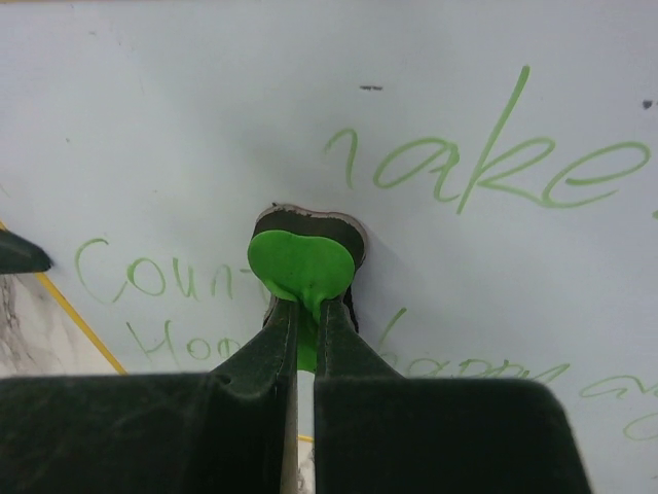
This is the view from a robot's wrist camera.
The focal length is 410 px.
* **d_depth(the surface at (627,384), the surface at (641,270)):** 39 millimetres
